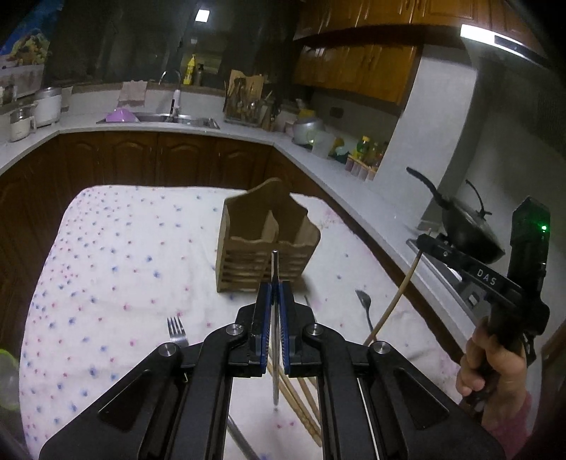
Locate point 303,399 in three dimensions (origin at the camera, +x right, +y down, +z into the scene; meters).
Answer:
(0.043, 0.230, 0.235)

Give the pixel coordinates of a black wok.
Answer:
(467, 234)

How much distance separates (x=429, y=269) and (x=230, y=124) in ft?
5.074

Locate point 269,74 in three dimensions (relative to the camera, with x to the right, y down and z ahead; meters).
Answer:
(-0.024, -1.411, 1.587)

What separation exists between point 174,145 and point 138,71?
98.0 centimetres

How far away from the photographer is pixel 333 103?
1589 millimetres

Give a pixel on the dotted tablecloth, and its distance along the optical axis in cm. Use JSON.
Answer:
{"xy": [116, 269], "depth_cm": 30.9}

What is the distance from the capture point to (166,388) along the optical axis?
0.047 meters

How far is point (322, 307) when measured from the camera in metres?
0.391

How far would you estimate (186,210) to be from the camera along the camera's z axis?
510 millimetres

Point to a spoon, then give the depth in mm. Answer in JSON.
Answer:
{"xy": [364, 304], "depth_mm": 416}

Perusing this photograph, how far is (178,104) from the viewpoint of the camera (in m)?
1.308

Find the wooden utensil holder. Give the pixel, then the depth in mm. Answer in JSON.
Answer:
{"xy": [265, 244], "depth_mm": 314}

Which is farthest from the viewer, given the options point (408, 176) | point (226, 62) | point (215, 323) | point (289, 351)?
point (226, 62)

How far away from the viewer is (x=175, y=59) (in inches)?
48.56

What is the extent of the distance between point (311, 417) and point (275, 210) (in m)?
0.325

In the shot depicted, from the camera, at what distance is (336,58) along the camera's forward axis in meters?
1.092

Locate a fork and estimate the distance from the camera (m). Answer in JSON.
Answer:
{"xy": [176, 331], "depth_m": 0.268}

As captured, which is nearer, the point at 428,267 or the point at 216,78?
the point at 428,267

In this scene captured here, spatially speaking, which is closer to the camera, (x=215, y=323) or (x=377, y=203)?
(x=215, y=323)

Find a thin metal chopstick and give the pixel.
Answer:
[275,269]

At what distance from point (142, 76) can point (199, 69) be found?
1.658 ft

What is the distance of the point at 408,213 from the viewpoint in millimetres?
821
